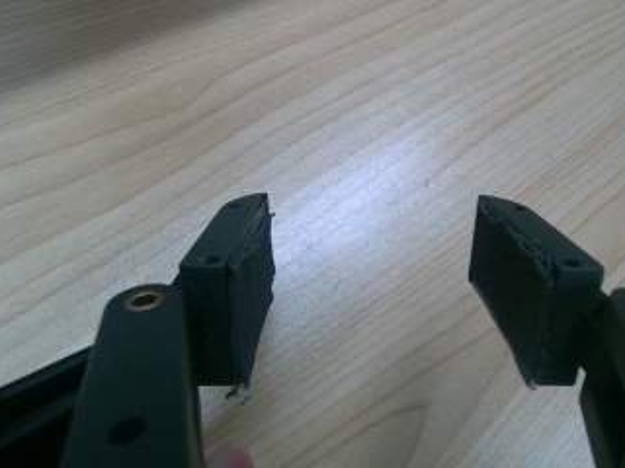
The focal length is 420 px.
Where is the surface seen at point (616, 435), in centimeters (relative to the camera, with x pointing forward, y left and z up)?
(6.1, -4.7, -3.1)

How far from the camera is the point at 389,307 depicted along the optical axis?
0.13 meters

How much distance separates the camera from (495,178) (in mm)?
152

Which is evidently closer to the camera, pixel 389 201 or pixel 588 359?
pixel 588 359

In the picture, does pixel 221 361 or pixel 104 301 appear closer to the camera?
pixel 221 361

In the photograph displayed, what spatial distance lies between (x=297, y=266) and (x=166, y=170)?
0.05 m

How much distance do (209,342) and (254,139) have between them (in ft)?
0.28

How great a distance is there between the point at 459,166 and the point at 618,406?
0.338ft

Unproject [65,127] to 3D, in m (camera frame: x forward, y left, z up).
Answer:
(0.138, 0.077, 0.033)

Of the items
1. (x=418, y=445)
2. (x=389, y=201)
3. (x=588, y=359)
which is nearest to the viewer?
(x=588, y=359)

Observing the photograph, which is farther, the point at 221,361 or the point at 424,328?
the point at 424,328

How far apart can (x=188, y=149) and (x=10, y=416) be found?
93 mm

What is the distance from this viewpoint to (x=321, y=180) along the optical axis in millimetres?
142

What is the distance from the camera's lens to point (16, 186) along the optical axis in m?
0.13

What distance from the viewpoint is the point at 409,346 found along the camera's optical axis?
123 mm

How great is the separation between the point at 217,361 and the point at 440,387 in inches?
2.75

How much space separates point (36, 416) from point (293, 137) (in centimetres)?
10.8

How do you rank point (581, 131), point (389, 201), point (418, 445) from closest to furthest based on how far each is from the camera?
point (418, 445), point (389, 201), point (581, 131)

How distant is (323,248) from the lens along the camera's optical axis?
0.13m

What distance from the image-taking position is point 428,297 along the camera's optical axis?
0.425 ft

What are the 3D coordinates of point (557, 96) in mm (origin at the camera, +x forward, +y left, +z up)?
(174, -106, 60)

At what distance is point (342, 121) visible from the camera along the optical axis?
15.3 centimetres

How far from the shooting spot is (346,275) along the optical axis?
0.424 feet
